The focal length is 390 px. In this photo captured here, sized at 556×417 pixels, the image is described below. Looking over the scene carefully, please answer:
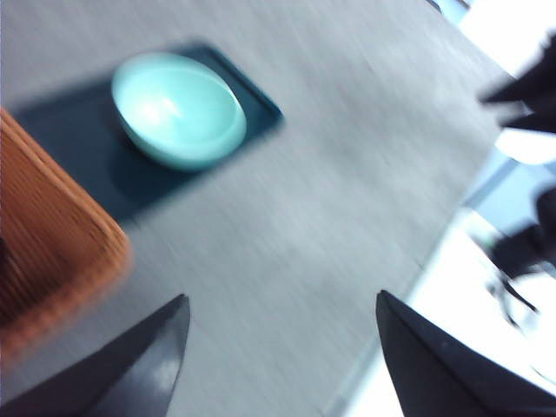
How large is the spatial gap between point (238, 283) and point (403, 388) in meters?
0.29

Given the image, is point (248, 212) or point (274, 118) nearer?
point (248, 212)

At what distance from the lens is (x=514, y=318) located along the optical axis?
49.9 cm

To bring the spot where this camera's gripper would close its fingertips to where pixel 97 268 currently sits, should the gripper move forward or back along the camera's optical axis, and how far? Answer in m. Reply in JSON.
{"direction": "forward", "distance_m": 0.161}

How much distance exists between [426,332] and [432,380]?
0.01 metres

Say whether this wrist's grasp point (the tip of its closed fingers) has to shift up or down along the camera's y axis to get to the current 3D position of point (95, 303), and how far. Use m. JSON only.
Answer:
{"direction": "down", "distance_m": 0.048}

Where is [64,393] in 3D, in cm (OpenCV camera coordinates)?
(-4.0, 3.4, 7.3)

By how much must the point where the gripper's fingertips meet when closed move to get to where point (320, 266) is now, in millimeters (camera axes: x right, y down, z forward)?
(38, 33, 306)

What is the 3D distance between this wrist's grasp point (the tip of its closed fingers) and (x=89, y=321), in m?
0.26

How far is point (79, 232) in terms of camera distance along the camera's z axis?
0.31 meters

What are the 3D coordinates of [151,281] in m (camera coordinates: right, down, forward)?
(-0.118, 0.064, 0.352)

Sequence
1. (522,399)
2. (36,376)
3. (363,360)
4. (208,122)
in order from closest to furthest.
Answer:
(522,399) < (36,376) < (363,360) < (208,122)

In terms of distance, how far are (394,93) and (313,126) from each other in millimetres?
197

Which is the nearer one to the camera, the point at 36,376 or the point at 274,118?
the point at 36,376

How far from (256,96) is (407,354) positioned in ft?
1.50

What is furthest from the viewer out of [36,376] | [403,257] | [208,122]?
[403,257]

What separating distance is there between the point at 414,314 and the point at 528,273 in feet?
1.59

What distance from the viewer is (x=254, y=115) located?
1.632ft

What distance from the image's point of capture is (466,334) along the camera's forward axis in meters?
0.46

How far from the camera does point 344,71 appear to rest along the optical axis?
622mm

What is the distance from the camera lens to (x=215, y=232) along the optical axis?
1.311 feet

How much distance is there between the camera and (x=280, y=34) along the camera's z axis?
0.61 m

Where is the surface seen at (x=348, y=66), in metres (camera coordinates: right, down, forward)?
(0.103, -0.228, 0.633)

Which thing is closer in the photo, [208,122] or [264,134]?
[208,122]

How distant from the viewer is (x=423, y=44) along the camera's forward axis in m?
0.77

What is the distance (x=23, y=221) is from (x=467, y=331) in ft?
1.54

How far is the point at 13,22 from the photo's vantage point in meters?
0.43
